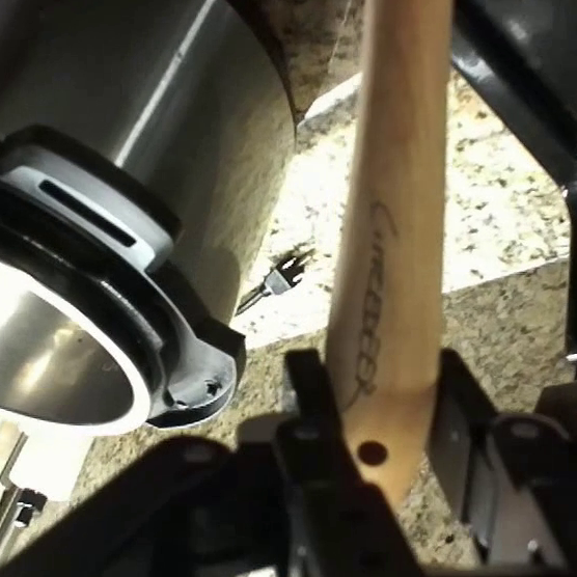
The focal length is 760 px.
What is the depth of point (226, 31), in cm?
36.5
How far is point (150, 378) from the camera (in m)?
0.354
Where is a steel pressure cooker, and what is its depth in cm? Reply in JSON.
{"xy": [155, 70], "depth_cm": 33.7}
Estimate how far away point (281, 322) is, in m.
0.682
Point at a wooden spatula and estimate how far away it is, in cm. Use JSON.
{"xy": [397, 205], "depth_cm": 16.0}
